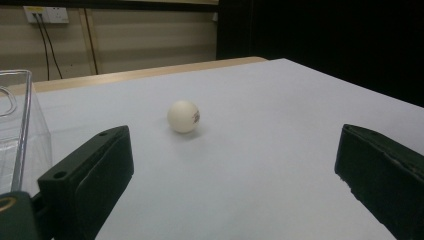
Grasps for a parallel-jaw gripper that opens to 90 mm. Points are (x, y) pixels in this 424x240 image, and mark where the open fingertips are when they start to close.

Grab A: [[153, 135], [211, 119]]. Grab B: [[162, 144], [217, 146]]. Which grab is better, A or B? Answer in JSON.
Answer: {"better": "A", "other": "misses"}

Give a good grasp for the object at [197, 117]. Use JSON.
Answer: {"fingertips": [[158, 125], [207, 126]]}

